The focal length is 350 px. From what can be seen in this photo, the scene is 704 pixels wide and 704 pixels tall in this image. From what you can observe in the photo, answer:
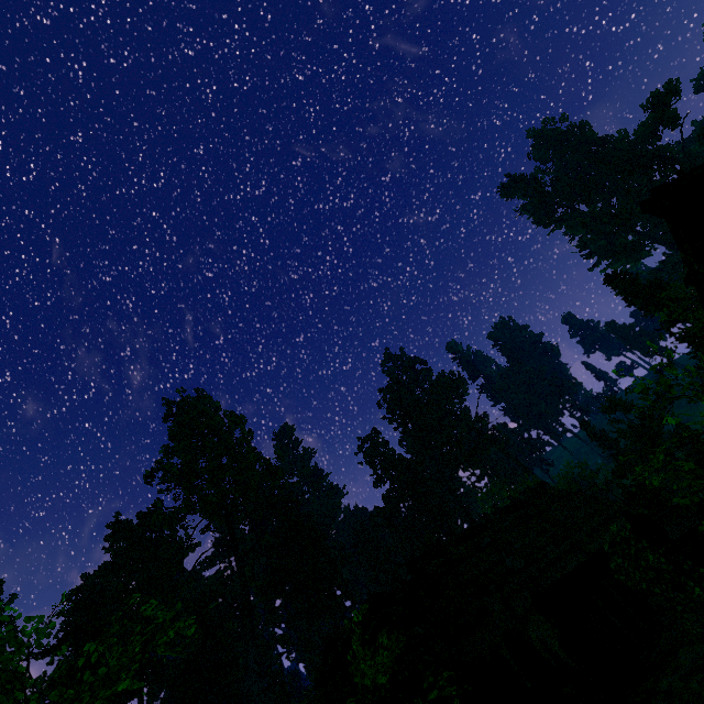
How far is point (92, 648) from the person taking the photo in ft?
40.1

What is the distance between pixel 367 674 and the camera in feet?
25.5

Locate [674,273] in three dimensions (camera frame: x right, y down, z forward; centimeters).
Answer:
(6604, -1609, 7200)

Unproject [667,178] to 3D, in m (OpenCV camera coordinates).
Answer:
(58.59, -32.21, 65.44)

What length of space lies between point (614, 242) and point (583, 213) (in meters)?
9.34

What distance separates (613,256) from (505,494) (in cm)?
6939

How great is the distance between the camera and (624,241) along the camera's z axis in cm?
6969

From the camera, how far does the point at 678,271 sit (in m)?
71.3

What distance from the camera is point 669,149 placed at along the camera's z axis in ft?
208

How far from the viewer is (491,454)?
7438cm

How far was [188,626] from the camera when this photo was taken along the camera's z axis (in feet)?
56.6

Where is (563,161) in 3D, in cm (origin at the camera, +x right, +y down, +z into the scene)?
(4790, -4317, 7962)

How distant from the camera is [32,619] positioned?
52.4 feet

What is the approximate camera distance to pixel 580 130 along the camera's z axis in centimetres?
7412
